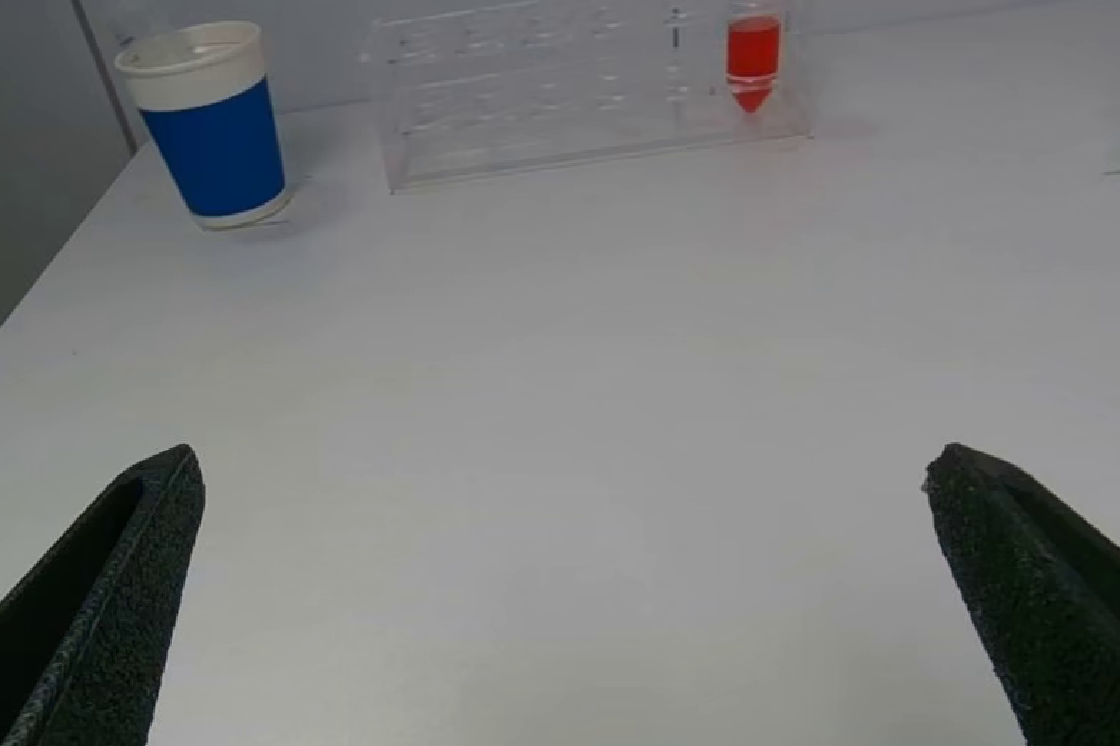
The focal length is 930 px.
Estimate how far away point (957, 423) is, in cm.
31.6
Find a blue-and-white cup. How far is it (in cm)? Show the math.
Location: (195, 72)
Edges: (153, 137), (273, 115)
Apparent size = sqrt((273 - 153)**2 + (137 - 115)**2) = 122 px
True size ~ 6.5 cm
Depth = focal length * true size / apparent size = 930 * 6.5 / 122 = 49.5 cm
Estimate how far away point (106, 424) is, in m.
0.391
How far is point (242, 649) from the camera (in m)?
0.286
